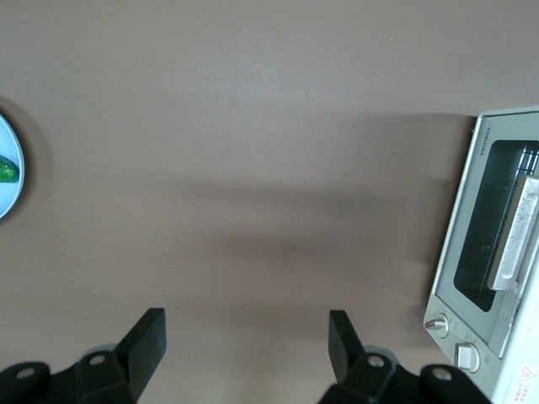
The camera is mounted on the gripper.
**Question:** What planar nudge makes the fingers point straight at the satin steel bar handle (cm)?
**Answer:** Right 28.3 cm, up 1.5 cm

**Question:** From the tips of the fingers, how far forward along the approach axis is the satin steel bar handle (cm)?
**Answer:** 20.2 cm

